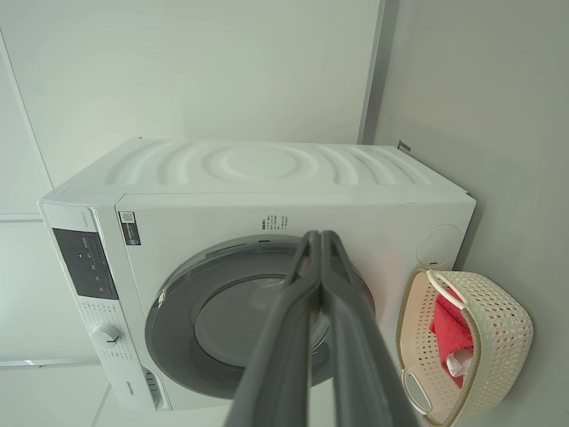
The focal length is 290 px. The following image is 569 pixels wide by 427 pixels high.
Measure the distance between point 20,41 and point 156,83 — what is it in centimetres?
37.2

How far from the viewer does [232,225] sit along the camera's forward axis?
49.5cm

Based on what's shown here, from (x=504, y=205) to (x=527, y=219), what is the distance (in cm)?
5.6

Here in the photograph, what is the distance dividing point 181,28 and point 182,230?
73.4 centimetres

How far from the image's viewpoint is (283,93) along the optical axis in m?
1.032

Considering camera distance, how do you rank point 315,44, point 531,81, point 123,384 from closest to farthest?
point 531,81 → point 123,384 → point 315,44

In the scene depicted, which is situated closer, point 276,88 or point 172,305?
point 172,305

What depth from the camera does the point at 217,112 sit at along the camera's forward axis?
104.5 centimetres

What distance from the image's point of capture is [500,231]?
0.514 metres

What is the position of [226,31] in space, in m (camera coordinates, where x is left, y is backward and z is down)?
(0.179, -0.951, -0.557)

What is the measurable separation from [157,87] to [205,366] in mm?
846

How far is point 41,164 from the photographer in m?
1.015

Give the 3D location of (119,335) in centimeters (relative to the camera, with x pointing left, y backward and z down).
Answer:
(30.9, -54.8, 22.8)

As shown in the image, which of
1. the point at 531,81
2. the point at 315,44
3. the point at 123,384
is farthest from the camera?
the point at 315,44

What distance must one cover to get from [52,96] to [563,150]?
1291 mm

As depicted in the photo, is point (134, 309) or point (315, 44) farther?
point (315, 44)

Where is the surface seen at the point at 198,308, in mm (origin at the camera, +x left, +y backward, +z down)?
(160, -540, 176)

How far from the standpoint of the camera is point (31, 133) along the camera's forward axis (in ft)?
3.225

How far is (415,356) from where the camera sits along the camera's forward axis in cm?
58.9

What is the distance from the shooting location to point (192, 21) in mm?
920

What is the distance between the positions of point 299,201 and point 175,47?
76.4cm

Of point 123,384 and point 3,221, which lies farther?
point 3,221

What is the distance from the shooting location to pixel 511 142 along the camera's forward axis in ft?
1.617
